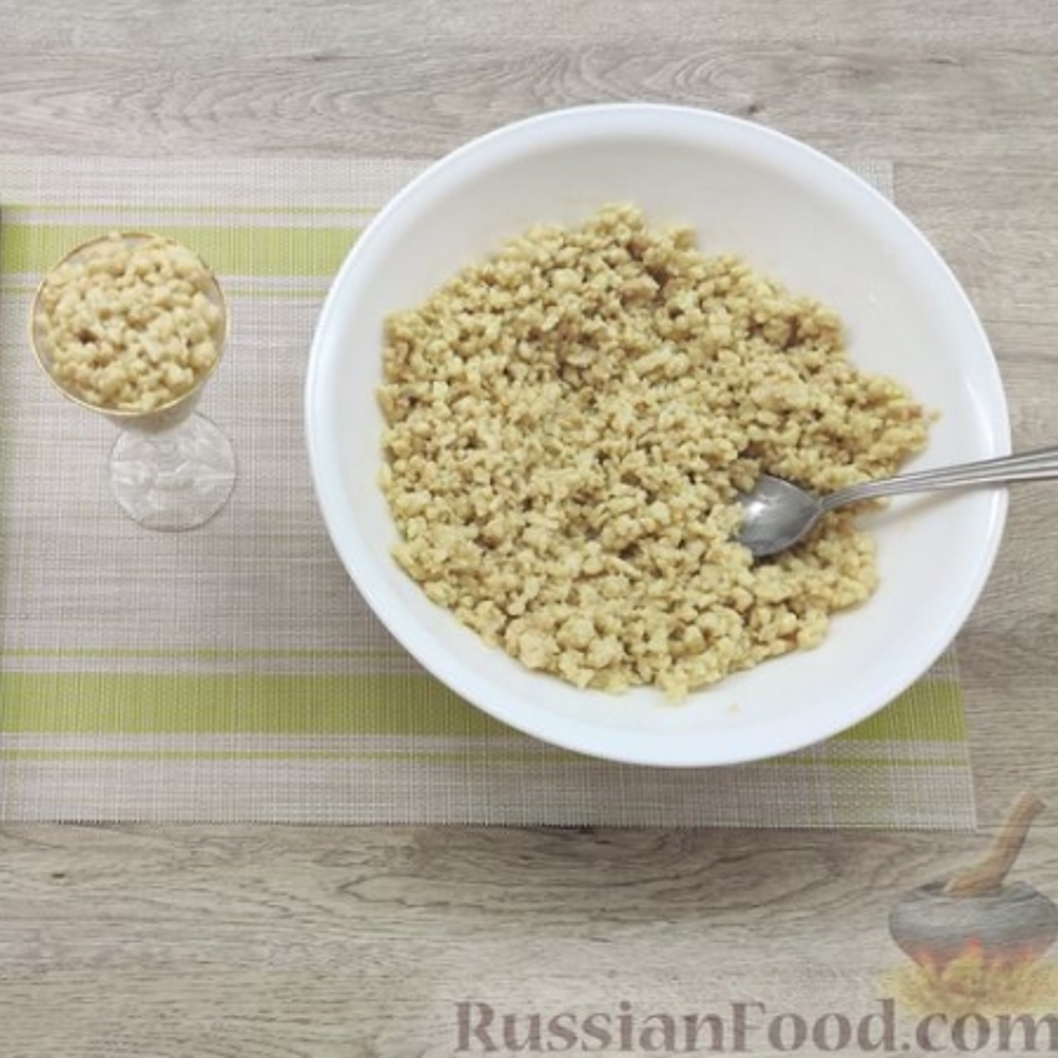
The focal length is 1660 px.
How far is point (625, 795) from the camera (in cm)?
70.3
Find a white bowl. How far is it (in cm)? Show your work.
Location: (783, 246)
Edge pixels: (411, 184), (953, 637)
Size in pixels = sqrt((953 - 411)^2 + (637 - 184)^2) = 706 px
True size: about 28.1 cm
Depth = focal length * true size / size in pixels = 1660 * 28.1 / 706 = 66.1 cm
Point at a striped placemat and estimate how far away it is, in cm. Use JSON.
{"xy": [276, 599], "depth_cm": 72.0}
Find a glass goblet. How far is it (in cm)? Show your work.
Location: (142, 368)
Edge pixels: (102, 236), (192, 526)
Size in pixels = sqrt((192 - 102)^2 + (526 - 236)^2) = 304 px
True size: about 11.6 cm
Depth = focal length * true size / size in pixels = 1660 * 11.6 / 304 = 63.3 cm
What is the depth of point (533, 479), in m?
0.67
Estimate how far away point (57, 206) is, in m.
0.77
